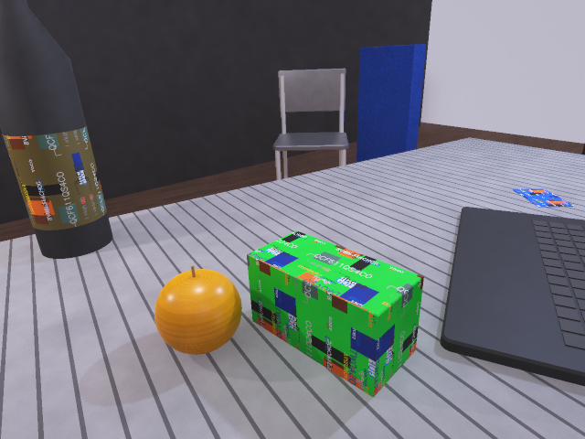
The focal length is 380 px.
Prompt: Measure the straight-line distance from the box at pixel <336, 306> to point <59, 253>.
a. 46.6 inches
b. 26.7 inches
c. 15.3 inches
Response: c. 15.3 inches

Prompt: Please report the distance between the lens and the box at pixel <336, 306>.
a. 110.9 inches
b. 50.5 inches
c. 10.5 inches
d. 23.0 inches
Response: c. 10.5 inches

Prompt: I need to know which of point <547, 313> and the card at pixel <542, 198> is farther from the camera.
a. the card at pixel <542, 198>
b. point <547, 313>
Response: a. the card at pixel <542, 198>

Prompt: How far from the camera would you say point <387, 291> is?
a. 10.5 inches
b. 16.7 inches
c. 26.6 inches
Response: a. 10.5 inches

Prompt: Which is the far one, point <59, 253> or point <319, 347>?
a. point <59, 253>
b. point <319, 347>
Response: a. point <59, 253>

Prompt: Is point <447, 334> at less than 30 inches from the camera?
a. Yes
b. No
Response: a. Yes

